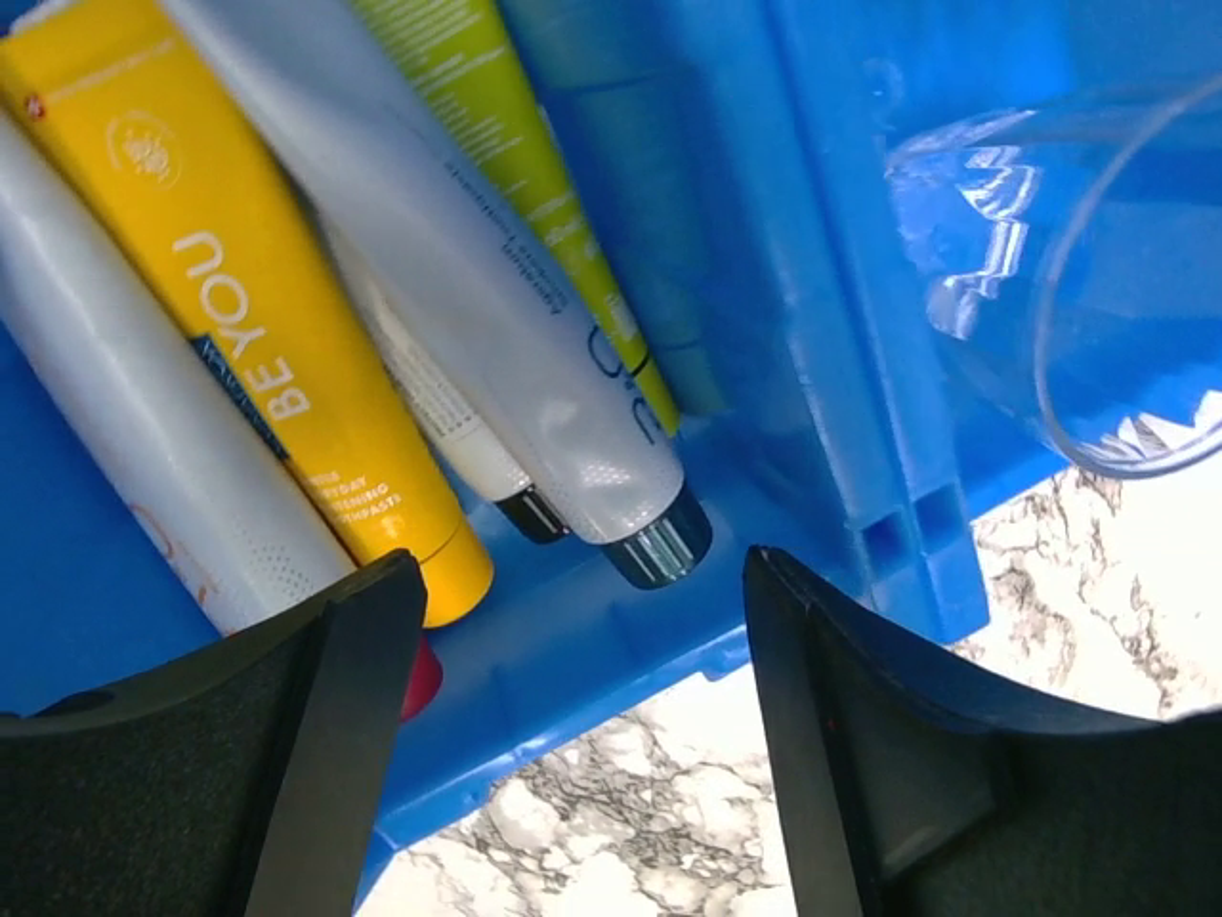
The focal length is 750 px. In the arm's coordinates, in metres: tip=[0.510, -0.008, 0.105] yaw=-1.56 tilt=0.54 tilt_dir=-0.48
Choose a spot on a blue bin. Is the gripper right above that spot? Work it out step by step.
Blue bin: pixel (728, 128)
Going straight down, the gripper lands at: (557, 511)
Error right in the image ≈ 0.014 m
Error up in the image ≈ 0.078 m
Image right, in the arm's axes = (cos(yaw), sin(yaw)) = (cos(-1.56), sin(-1.56)) = (0.011, -1.000)
Image up, in the arm's axes = (-sin(yaw), cos(yaw)) = (1.000, 0.011)
Move = error right * image right + error up * image up = 0.014 * (0.011, -1.000) + 0.078 * (1.000, 0.011) = (0.078, -0.013) m
Goal = tip + move = (0.510, -0.008) + (0.078, -0.013) = (0.588, -0.021) m
Length of the move = sqrt(0.078^2 + (-0.013)^2) = 0.079 m
Lined up (within 0.02 m)? 0.079 >= 0.02, so no
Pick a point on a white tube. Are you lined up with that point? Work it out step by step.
White tube: pixel (482, 295)
Going straight down, the gripper lands at: (557, 511)
Error right in the image ≈ -0.013 m
Error up in the image ≈ 0.049 m
Image right, in the arm's axes = (cos(yaw), sin(yaw)) = (cos(-1.56), sin(-1.56)) = (0.011, -1.000)
Image up, in the arm's axes = (-sin(yaw), cos(yaw)) = (1.000, 0.011)
Move = error right * image right + error up * image up = -0.013 * (0.011, -1.000) + 0.049 * (1.000, 0.011) = (0.049, 0.014) m
Goal = tip + move = (0.510, -0.008) + (0.049, 0.014) = (0.559, 0.006) m
Length of the move = sqrt(0.049^2 + 0.014^2) = 0.051 m
Lined up (within 0.02 m)? 0.051 >= 0.02, so no
